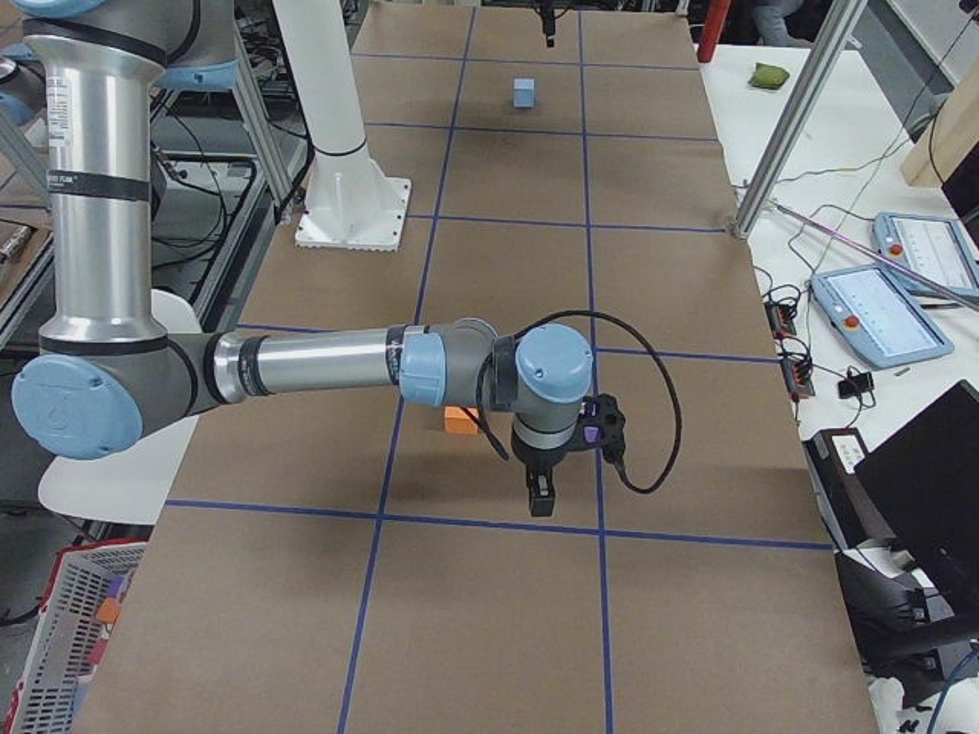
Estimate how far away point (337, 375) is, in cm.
70.5
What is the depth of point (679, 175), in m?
1.585
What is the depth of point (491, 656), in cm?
89.2
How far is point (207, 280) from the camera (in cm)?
230.9
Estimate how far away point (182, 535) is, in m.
0.999
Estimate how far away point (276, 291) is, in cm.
133.2
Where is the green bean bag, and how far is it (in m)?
(767, 75), 2.018 m
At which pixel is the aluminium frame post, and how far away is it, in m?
(835, 28), 1.018 m
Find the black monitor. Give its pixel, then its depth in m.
(909, 601), 0.987 m
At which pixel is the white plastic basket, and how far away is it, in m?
(68, 629), 1.566 m
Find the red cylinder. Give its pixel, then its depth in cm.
(713, 25), 202.5 cm
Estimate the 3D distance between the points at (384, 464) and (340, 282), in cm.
49.2
